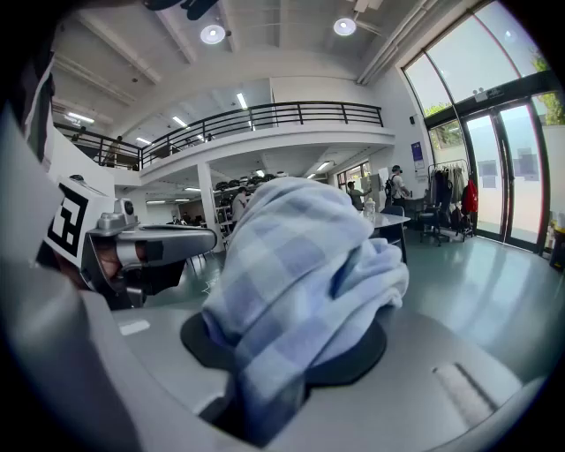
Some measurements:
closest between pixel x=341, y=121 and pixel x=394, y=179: Pixel x=394, y=179
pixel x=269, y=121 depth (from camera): 2.88 meters
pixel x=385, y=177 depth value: 3.10 meters
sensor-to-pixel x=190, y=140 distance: 2.91 meters
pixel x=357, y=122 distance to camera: 2.92 meters
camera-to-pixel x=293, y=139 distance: 2.78 meters
